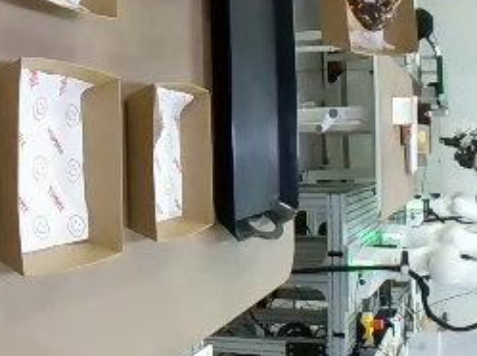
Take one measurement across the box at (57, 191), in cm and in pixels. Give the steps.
Physical span ~ 15.6 cm
Opposite edges: (56, 61), (59, 270)
Span in pixels = sqrt((59 - 56)**2 + (270 - 61)**2) = 209 px
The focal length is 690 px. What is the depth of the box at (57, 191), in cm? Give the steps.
Distance from the camera = focal length * physical span / span in pixels = 690 * 15.6 / 209 = 51.5 cm
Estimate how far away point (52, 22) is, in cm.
51.6
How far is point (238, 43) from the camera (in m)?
0.88
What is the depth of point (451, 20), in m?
4.33
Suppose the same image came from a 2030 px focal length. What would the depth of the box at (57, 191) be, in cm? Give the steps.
Distance from the camera = focal length * physical span / span in pixels = 2030 * 15.6 / 209 = 151.5 cm
